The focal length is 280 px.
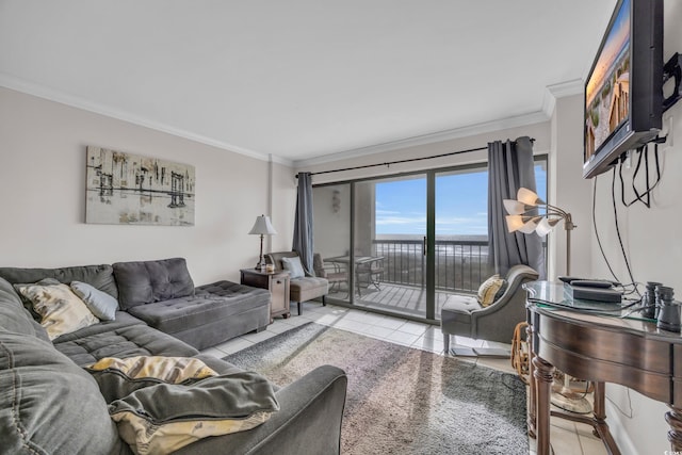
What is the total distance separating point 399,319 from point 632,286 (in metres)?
2.73

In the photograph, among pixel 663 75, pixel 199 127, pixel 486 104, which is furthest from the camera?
pixel 199 127

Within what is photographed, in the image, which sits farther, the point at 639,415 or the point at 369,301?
the point at 369,301

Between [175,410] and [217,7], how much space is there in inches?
77.9

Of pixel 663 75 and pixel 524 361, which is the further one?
pixel 524 361

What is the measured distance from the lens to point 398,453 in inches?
60.8

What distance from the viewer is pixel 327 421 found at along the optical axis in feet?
3.49

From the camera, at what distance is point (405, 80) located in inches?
92.8

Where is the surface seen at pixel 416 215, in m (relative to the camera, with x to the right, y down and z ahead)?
(1.08, -0.17, 3.98)

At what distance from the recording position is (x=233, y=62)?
2.11 metres

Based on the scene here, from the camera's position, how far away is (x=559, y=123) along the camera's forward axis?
2467 mm

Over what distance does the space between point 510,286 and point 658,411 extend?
125 cm

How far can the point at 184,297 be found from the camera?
10.0ft

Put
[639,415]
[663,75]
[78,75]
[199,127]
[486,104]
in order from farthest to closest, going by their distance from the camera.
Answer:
[199,127], [486,104], [78,75], [639,415], [663,75]

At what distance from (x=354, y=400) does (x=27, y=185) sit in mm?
3296

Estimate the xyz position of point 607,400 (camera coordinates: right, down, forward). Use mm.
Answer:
(1783, 1153, 1855)

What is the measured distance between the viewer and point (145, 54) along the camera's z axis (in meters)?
2.02

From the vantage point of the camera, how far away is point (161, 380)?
102 centimetres

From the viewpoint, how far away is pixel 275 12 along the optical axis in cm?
164

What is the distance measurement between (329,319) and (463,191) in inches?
98.1

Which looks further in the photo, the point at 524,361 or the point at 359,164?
the point at 359,164

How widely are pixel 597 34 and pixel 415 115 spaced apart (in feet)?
4.98

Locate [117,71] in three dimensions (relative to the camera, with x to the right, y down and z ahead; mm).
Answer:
(-1793, -1249, 2230)
